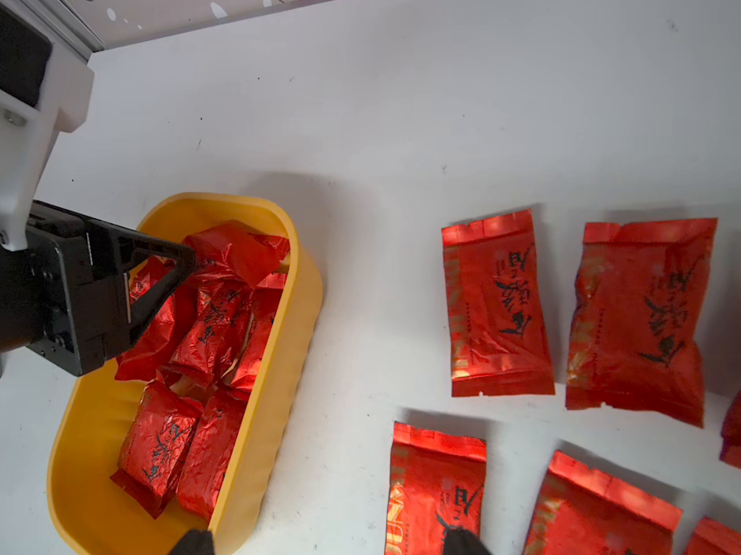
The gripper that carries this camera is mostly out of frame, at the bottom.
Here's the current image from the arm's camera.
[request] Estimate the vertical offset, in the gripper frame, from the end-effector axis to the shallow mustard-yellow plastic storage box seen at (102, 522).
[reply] down 5.7 inches
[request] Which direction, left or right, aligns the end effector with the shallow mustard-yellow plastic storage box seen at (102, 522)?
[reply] left
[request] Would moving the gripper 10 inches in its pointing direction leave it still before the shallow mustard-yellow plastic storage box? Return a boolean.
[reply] false
